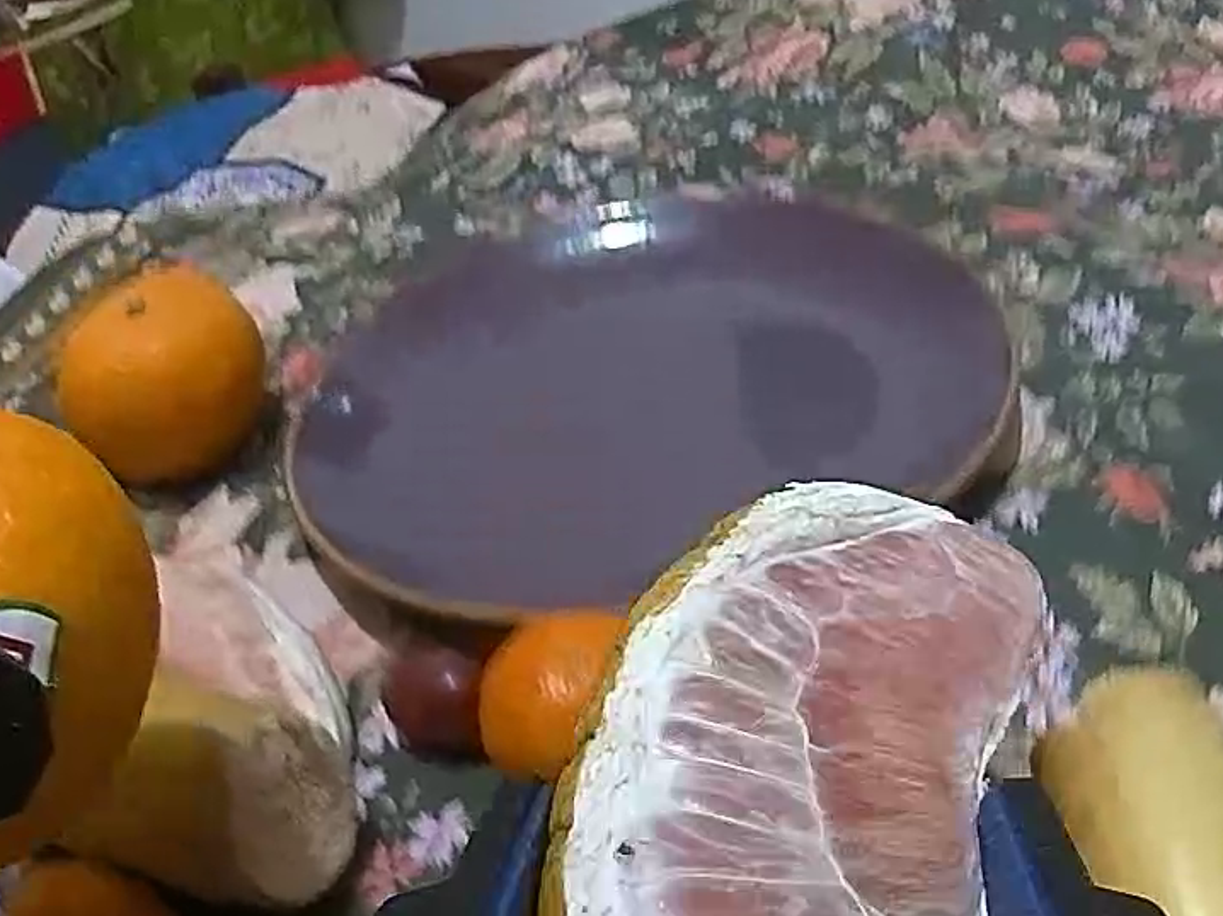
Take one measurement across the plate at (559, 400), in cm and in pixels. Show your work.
Physical span ≈ 19.3 cm
Edges: (289, 490), (995, 307)
Span in pixels = √((995 - 289)² + (490 - 307)²) = 729 px
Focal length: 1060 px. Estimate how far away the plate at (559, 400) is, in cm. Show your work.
Distance = focal length × physical span / span in pixels = 1060 × 19.3 / 729 = 28.1 cm
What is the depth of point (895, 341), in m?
0.28
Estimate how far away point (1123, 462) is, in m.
0.25
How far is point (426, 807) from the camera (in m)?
0.19
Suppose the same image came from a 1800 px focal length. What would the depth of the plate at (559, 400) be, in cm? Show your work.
Distance = focal length × physical span / span in pixels = 1800 × 19.3 / 729 = 47.7 cm
